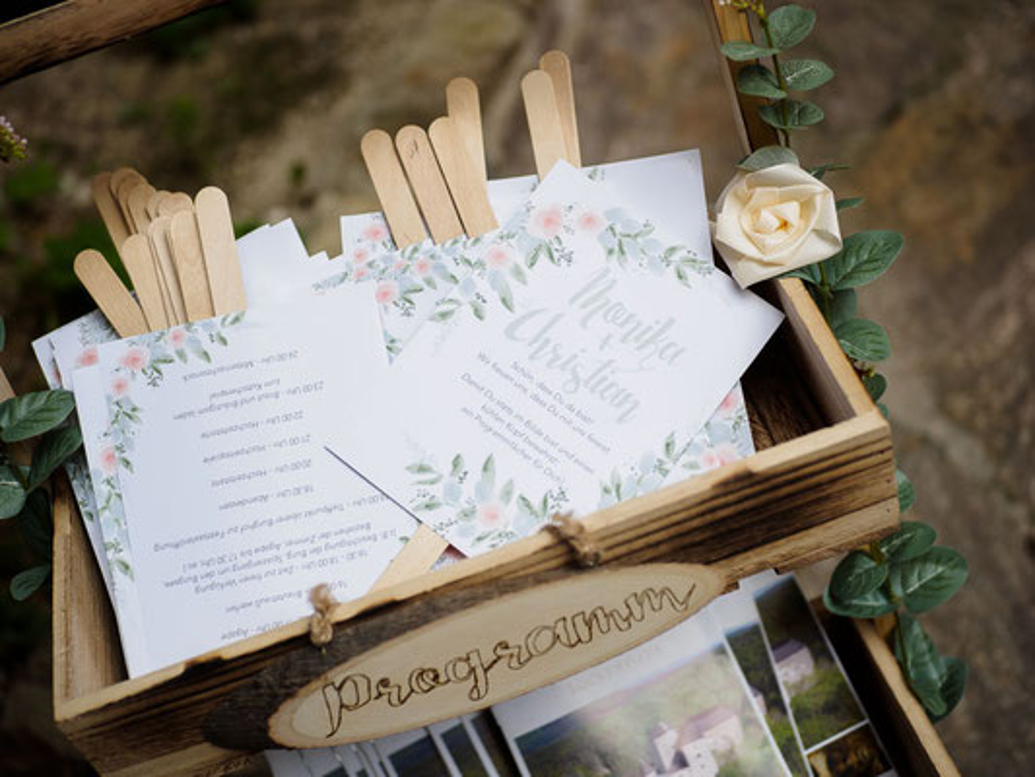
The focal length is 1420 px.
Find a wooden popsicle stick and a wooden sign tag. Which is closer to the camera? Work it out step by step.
Wooden popsicle stick: pixel (220, 251), depth: about 64.7 cm
Wooden sign tag: pixel (457, 653), depth: about 55.3 cm
Compare the depths: 55.3 < 64.7
Answer: wooden sign tag
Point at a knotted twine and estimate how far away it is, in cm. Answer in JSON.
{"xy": [321, 614], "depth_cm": 54.3}
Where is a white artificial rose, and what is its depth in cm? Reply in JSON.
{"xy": [775, 222], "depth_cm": 61.0}
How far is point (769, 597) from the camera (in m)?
0.69
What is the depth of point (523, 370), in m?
0.62
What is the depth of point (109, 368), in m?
0.63
